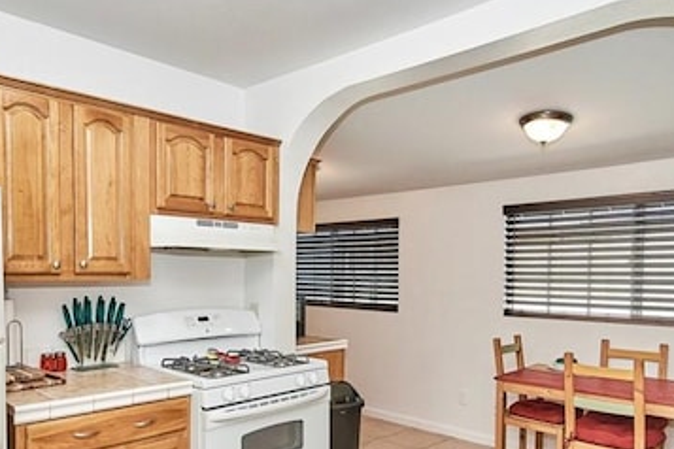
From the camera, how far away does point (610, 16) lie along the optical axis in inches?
82.7

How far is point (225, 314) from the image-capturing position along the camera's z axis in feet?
10.3

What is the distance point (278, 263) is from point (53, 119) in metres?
1.38

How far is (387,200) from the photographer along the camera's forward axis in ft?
19.0

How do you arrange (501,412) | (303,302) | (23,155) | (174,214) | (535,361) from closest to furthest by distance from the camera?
1. (23,155)
2. (174,214)
3. (501,412)
4. (535,361)
5. (303,302)

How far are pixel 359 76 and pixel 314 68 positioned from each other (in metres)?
0.34

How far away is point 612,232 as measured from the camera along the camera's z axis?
171 inches

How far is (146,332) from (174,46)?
1450 millimetres

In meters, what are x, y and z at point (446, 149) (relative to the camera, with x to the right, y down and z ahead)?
(0.76, -0.50, 4.00)

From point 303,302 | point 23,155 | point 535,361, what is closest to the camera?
point 23,155

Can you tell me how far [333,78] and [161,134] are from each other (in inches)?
36.3

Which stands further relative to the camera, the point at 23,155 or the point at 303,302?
the point at 303,302

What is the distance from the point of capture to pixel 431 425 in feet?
16.8

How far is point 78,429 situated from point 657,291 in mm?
3933

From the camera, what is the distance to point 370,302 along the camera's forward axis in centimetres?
585

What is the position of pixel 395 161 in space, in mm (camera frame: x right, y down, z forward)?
(443, -468, 4369)

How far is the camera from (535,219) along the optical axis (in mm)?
4752

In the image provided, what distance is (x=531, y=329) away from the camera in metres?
4.63

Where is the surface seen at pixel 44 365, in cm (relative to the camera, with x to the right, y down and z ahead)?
(-139, 67, 246)

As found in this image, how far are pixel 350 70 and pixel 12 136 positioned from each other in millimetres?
1570

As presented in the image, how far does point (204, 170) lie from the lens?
283 centimetres

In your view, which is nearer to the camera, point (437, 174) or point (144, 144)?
point (144, 144)

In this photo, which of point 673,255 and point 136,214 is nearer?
point 136,214
